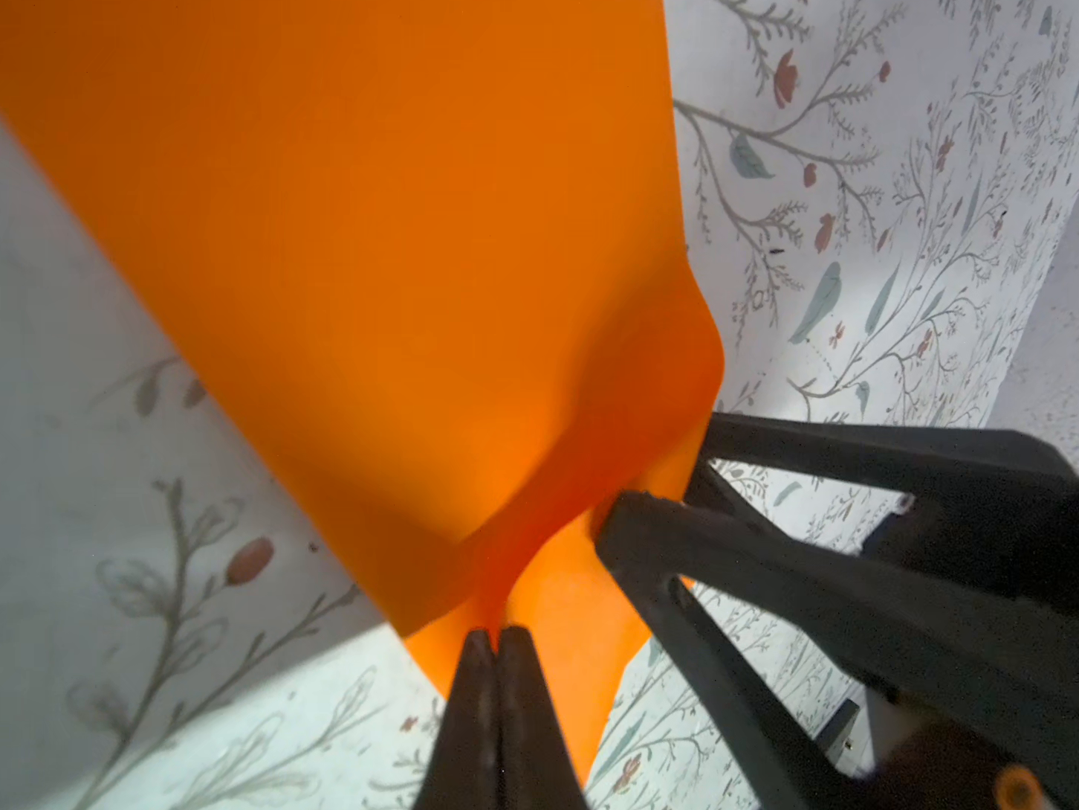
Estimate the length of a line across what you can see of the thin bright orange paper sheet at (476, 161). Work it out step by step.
Real size ≈ 9.8 cm
Endpoints: (198, 373), (662, 21)
Size in the image = sqrt((662 - 198)^2 + (373 - 21)^2) = 582 px
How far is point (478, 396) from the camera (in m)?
0.09
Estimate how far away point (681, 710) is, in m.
0.21
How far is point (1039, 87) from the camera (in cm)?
25.5
